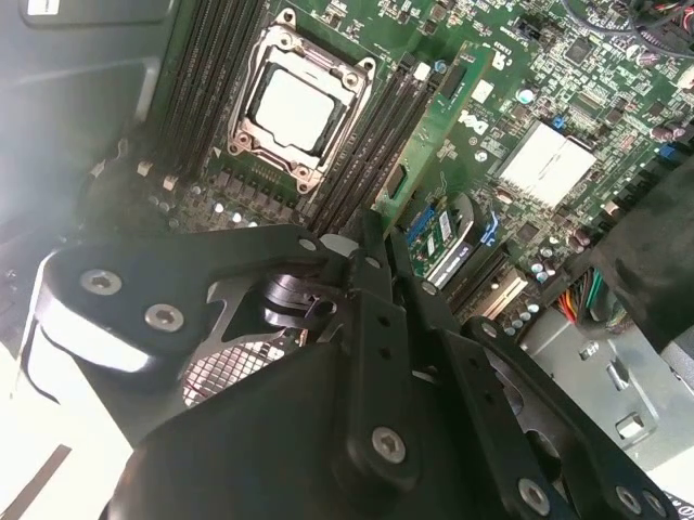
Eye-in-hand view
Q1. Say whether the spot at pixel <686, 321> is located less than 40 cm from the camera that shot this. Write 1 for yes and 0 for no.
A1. 1

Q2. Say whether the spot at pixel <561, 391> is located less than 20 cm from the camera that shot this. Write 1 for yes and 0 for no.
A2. 1

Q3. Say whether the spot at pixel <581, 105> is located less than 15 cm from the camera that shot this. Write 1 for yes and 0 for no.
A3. 0

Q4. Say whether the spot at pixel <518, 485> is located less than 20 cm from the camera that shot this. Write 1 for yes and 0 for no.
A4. 1

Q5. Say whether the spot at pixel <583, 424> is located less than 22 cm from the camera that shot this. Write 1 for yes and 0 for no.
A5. 1

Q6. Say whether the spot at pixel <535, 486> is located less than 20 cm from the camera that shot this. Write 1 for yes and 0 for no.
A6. 1

